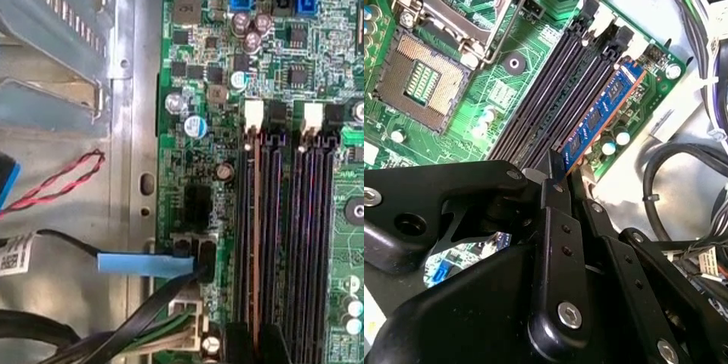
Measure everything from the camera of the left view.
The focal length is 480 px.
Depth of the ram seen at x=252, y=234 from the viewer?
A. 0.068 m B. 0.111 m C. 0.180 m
C
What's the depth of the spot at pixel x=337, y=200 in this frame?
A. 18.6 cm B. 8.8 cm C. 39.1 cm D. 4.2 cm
A
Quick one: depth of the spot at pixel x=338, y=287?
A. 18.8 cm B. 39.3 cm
A
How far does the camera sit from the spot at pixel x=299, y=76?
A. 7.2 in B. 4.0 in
A
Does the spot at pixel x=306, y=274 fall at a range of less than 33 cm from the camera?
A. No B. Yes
B
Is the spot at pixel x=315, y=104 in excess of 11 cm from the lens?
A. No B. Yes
B
